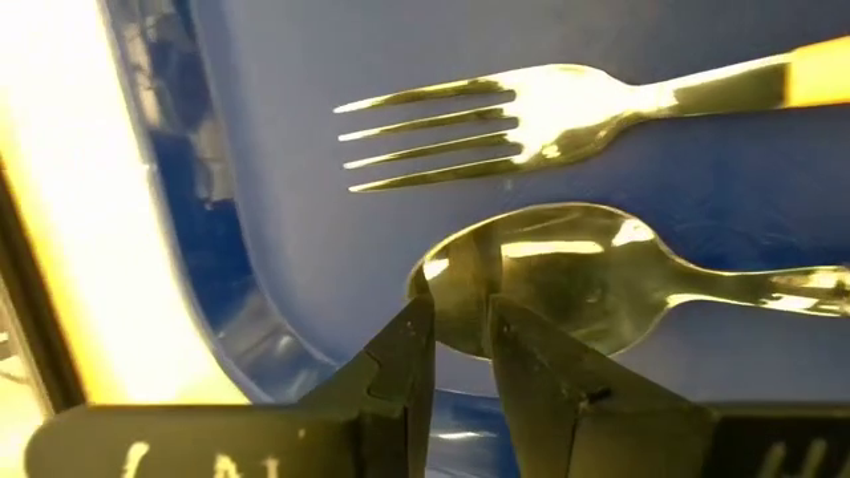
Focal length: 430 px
(1) A graduated filter darkens the photo progressively toward its bottom edge. Which of the fork seen at <531, 121> or the spoon seen at <585, 284> gets darkened more?
Solution: the spoon
(2) If the image were rotated a full 360 degrees, which side would the spoon seen at <585, 284> be on, left or right?
Solution: right
